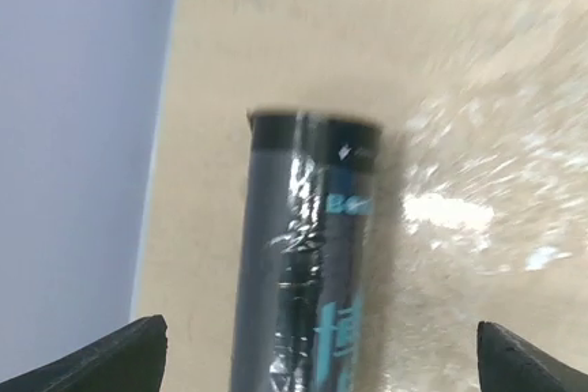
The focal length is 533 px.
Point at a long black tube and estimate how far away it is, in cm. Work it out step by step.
Pixel: (306, 344)
Edge pixels: (234, 335), (358, 345)
Span in pixels = √((358 - 234)² + (345 - 335)²) = 124 px
Real span ≈ 6.0 cm
Depth = focal length × real span / span in pixels = 533 × 6.0 / 124 = 25.8 cm
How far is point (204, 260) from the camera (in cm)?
34.3
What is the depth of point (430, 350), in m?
0.294
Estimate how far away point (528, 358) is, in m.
0.111
